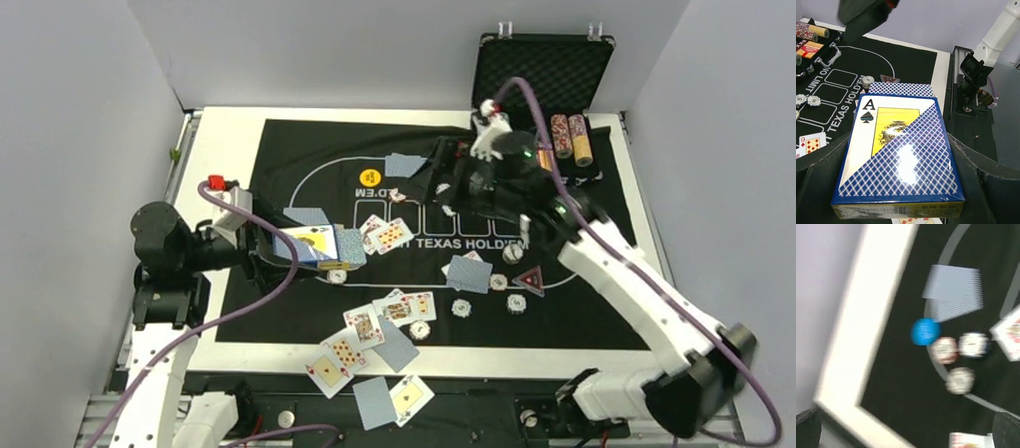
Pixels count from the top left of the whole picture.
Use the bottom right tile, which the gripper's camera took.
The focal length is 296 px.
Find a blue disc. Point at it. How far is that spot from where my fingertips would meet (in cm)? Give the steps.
Where the fingertips would meet: at (906, 416), depth ≈ 14.9 cm
Blue disc: at (925, 331), depth ≈ 52.8 cm
Ahead = object depth − fingertip depth = 52.8 − 14.9 = 37.9 cm
Right of the fingertips ≈ 2.5 cm
Down from the fingertips ≈ -10.4 cm
Distance = √(ahead² + right² + down²) = √(37.9² + 2.5² + (-10.4)²) = 39.4 cm
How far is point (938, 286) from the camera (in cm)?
52.8
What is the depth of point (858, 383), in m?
0.655
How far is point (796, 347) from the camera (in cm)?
73.7
